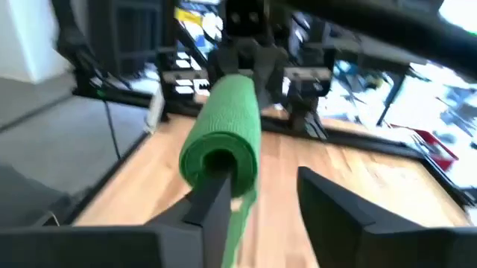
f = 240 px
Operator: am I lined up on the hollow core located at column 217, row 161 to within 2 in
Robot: Yes
